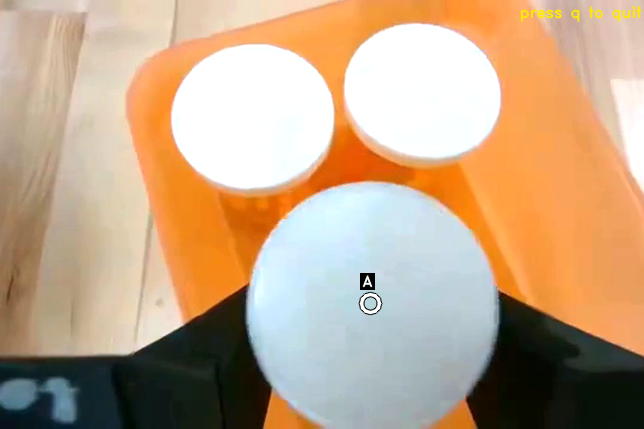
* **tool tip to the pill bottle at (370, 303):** 0.040 m
